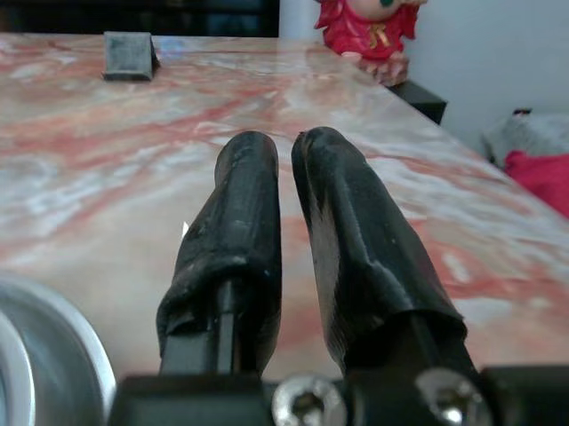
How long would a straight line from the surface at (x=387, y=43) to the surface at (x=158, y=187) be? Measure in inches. 37.6 inches
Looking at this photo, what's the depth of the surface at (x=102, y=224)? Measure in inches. 9.0 inches
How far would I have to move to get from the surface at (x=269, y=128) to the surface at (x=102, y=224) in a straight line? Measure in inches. 7.6 inches
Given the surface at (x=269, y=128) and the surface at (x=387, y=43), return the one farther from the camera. the surface at (x=387, y=43)
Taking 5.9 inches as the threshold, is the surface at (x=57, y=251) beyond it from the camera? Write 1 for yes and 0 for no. 1
